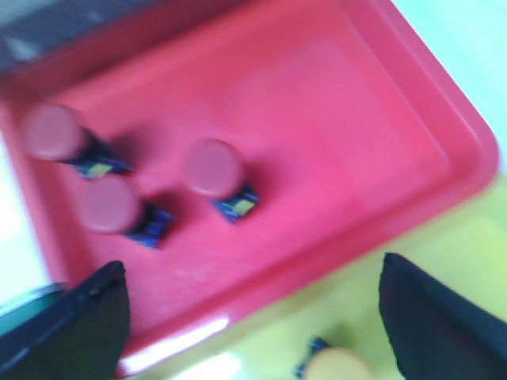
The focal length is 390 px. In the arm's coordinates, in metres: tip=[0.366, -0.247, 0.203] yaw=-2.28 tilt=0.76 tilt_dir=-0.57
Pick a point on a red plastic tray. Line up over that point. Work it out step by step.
Red plastic tray: pixel (361, 142)
Spot straight below the gripper: (292, 318)
Error right in the image ≈ 0.066 m
Error up in the image ≈ 0.133 m
Image right, in the arm's axes = (cos(yaw), sin(yaw)) = (cos(-2.28), sin(-2.28)) = (-0.651, -0.759)
Image up, in the arm's axes = (-sin(yaw), cos(yaw)) = (0.759, -0.651)
Move = error right × image right + error up × image up = 0.066 × (-0.651, -0.759) + 0.133 × (0.759, -0.651) = (0.058, -0.137) m
Goal = tip + move = (0.366, -0.247) + (0.058, -0.137) = (0.424, -0.384) m
Distance to move = √(0.058² + (-0.137)²) = 0.149 m
Lined up before the move (within 0.02 m)? 0.149 ≥ 0.02, so no
